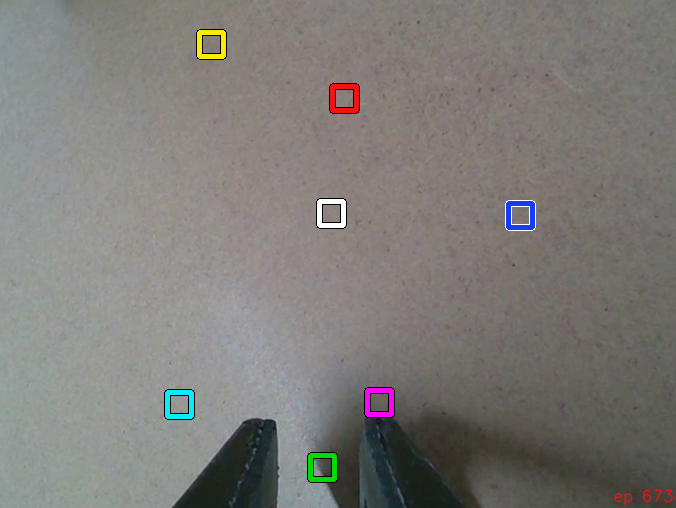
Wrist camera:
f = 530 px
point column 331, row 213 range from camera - 11.8 centimeters
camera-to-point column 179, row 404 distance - 13.0 centimeters
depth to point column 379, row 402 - 10.6 centimeters
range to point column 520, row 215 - 9.9 centimeters
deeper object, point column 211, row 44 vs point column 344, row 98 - point column 211, row 44
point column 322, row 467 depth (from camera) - 10.9 centimeters
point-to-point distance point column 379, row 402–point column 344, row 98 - 6.7 centimeters
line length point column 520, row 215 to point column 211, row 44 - 9.6 centimeters
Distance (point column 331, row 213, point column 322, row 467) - 5.4 centimeters
